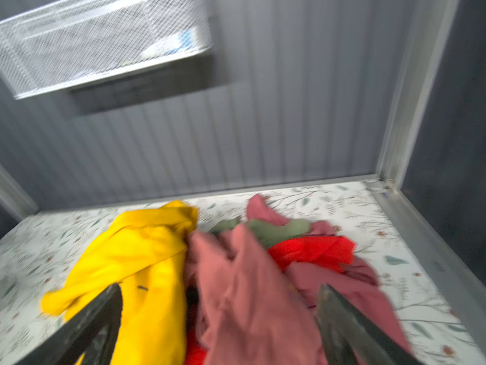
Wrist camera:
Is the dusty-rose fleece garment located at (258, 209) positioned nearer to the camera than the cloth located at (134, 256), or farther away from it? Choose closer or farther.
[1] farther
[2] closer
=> 1
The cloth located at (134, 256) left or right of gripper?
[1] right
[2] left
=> 2
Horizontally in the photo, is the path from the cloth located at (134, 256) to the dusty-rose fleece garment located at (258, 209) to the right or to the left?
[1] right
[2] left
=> 1
